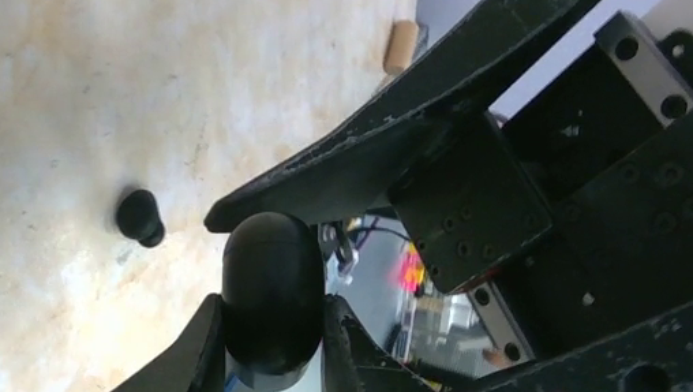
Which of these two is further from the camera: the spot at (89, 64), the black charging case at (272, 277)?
the spot at (89, 64)
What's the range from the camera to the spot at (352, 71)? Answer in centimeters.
approximately 51 cm
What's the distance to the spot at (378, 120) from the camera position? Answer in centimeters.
approximately 17 cm
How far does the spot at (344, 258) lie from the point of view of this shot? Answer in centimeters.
approximately 55 cm
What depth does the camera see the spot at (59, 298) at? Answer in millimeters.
approximately 203 mm
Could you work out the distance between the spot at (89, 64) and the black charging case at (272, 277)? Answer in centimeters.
approximately 12 cm
